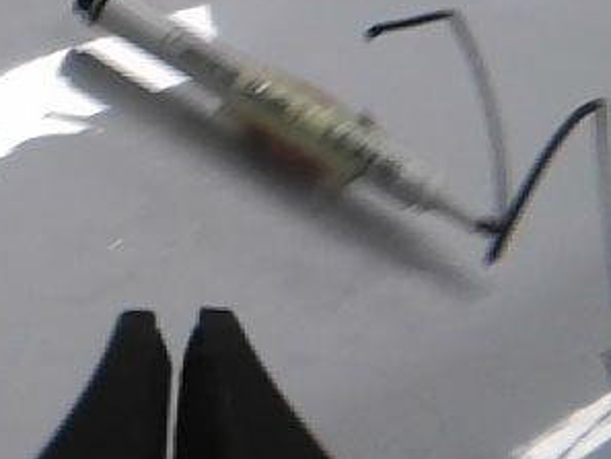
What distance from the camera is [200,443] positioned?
10.2 centimetres

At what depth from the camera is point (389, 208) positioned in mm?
322

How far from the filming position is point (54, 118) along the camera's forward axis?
0.295m

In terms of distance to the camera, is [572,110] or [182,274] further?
[572,110]

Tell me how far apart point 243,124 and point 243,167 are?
0.049 ft

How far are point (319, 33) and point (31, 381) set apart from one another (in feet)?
0.499

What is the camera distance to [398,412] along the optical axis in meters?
0.294

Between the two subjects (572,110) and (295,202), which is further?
(572,110)

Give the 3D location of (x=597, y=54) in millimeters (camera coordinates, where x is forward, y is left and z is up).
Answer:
(378, -105, 64)

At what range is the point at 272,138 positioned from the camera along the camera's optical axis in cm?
31.4

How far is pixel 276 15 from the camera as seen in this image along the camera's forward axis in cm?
33.9

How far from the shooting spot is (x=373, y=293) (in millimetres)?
307

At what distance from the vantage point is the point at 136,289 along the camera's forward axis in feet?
0.929

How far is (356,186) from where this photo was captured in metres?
0.321

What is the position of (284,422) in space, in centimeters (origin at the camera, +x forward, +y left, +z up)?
(9.4, 0.2, -1.7)

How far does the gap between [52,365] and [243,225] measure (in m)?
0.070

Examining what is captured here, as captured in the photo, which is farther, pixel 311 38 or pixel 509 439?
pixel 311 38

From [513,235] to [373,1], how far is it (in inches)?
3.69

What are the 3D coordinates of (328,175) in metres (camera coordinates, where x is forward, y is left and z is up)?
(0.319, -0.007, 0.017)

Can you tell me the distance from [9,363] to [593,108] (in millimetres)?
218

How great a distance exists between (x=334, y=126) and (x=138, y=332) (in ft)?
0.618
